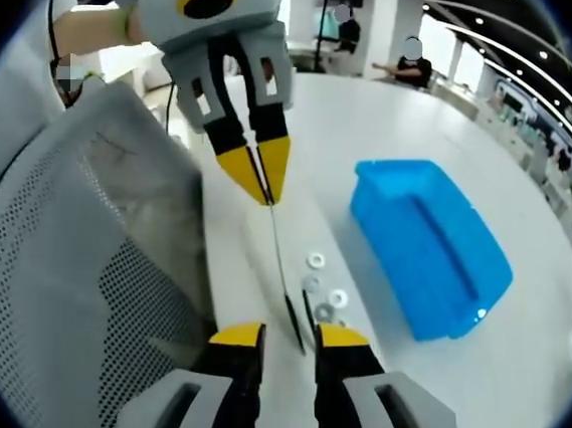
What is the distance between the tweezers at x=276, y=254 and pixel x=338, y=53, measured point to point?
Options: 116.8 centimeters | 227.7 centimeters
227.7 centimeters

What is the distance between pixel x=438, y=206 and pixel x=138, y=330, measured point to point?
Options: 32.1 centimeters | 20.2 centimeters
32.1 centimeters

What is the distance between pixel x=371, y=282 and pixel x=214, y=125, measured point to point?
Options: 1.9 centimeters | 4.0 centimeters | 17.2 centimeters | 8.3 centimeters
17.2 centimeters

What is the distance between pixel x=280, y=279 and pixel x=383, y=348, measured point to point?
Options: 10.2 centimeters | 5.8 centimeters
10.2 centimeters

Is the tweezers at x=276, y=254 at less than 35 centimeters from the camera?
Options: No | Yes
Yes

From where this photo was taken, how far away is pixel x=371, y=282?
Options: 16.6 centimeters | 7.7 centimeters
16.6 centimeters

